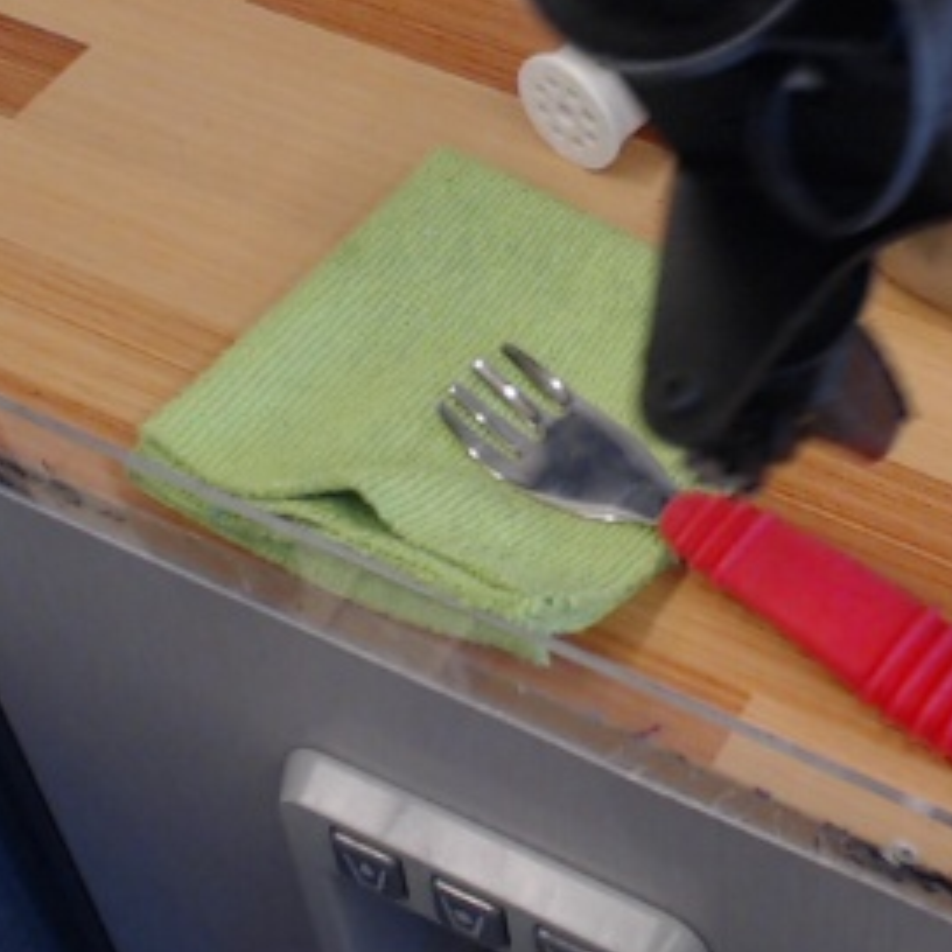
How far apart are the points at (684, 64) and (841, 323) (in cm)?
6.1
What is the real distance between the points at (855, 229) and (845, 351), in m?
0.02
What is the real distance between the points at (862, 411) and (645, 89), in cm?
6.2
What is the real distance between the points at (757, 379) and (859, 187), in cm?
2.9
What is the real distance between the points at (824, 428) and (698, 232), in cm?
3.4
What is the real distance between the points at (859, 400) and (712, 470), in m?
0.02
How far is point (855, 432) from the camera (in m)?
0.30
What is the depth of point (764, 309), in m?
0.28
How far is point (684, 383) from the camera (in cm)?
27.6
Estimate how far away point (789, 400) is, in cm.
28.7
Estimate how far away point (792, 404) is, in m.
0.29
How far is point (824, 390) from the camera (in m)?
0.29
